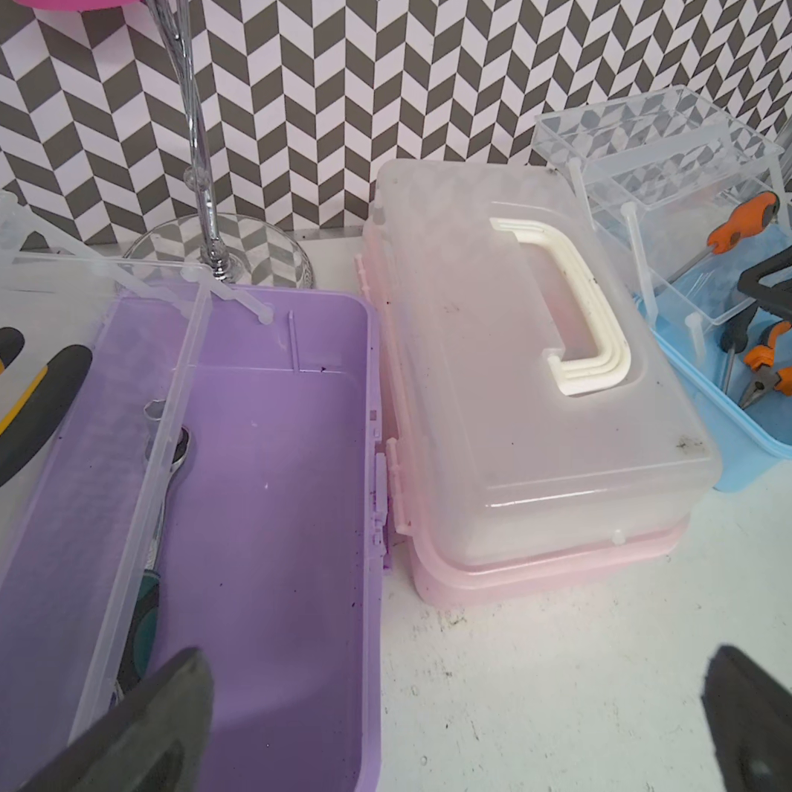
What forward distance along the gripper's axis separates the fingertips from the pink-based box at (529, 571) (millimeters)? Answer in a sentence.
To be level with the pink-based box at (529, 571), the gripper must still advance 129 mm.
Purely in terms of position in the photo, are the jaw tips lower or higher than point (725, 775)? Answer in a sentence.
The jaw tips are higher in the photo.
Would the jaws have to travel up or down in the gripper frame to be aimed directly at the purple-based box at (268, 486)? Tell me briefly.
You'd move down.
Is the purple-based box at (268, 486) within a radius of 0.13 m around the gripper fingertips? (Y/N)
N
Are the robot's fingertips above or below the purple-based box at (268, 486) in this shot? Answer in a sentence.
The robot's fingertips appear below the purple-based box at (268, 486) in the shot.
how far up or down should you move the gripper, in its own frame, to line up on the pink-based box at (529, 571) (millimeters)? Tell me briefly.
Move 123 mm down.
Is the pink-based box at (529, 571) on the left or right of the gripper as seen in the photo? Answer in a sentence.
For alignment with the pink-based box at (529, 571), the direction of travel is right.
